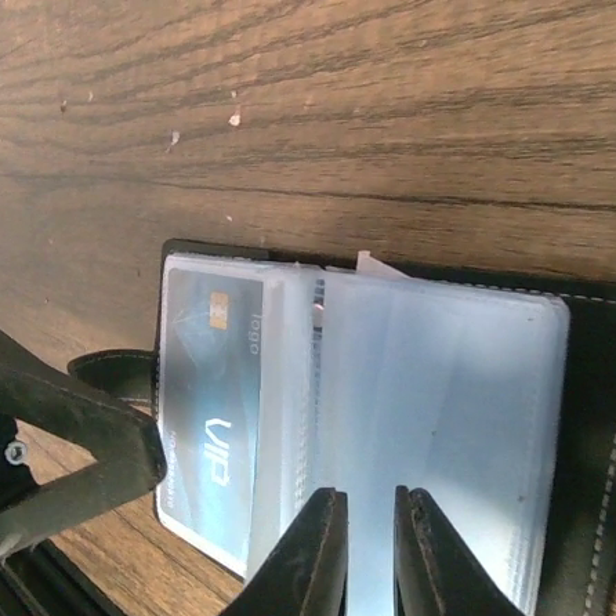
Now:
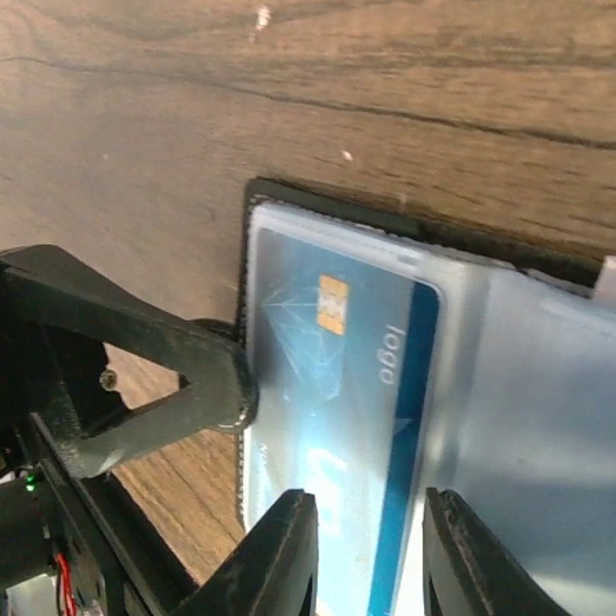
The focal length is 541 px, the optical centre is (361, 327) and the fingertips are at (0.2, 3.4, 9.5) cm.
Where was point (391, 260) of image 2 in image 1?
[252, 273]
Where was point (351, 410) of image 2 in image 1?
[233, 381]
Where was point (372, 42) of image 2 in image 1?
[241, 149]
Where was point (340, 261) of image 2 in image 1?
[224, 280]
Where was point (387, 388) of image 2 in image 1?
[255, 357]
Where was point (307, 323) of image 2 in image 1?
[203, 327]
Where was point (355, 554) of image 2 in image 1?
[240, 493]
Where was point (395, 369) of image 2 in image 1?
[258, 342]
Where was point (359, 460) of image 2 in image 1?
[240, 416]
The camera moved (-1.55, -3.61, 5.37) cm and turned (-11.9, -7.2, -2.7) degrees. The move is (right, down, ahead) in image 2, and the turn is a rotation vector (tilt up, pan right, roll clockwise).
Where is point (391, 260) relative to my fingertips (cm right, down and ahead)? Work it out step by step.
In image 1: (252, 273)
Lens distortion: small
Without the rotation = (252, 273) rotated by (11.9, 7.2, 2.7) degrees = (324, 154)
Parallax in y = 154 − 260 = -106 px
Pixels from centre = 154 − 327 = -173 px
Depth = (focal length × move down − pixels from centre × move ahead) / parallax = (541 × (-3.61) − (-173) × 5.37) / (-106) = (-1953.01 − (-929.01)) / (-106) = -1024 / (-106) = 9.7 cm
Right of the camera = (x − centre x) × depth / focal length = (391 − 361) × 9.7 / 541 = 0.5 cm
Down from the camera = (y − centre y) × depth / focal length = (260 − 327) × 9.7 / 541 = -1.2 cm
Offset = (right, down, depth) − fingertips = (0.5, -1.2, 9.7) − (0.2, 3.4, 9.5) = (0.3, -4.6, 0.2) cm
Between the fingers? no
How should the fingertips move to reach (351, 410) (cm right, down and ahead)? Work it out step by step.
In image 1: (233, 381)
Lens distortion: small
Without the rotation = (233, 381) rotated by (11.9, 7.2, 2.7) degrees = (303, 264)
Parallax in y = 264 − 410 = -146 px
Pixels from centre = 264 − 327 = -63 px
Depth = (focal length × move down − pixels from centre × move ahead) / parallax = (541 × (-3.61) − (-63) × 5.37) / (-146) = (-1953.01 − (-338.31)) / (-146) = -1614.7 / (-146) = 11.1 cm
Right of the camera = (x − centre x) × depth / focal length = (351 − 361) × 11.1 / 541 = -0.2 cm
Down from the camera = (y − centre y) × depth / focal length = (410 − 327) × 11.1 / 541 = 1.7 cm
Offset = (right, down, depth) − fingertips = (-0.2, 1.7, 11.1) − (0.2, 3.4, 9.5) = (-0.4, -1.7, 1.6) cm
Between the fingers? no
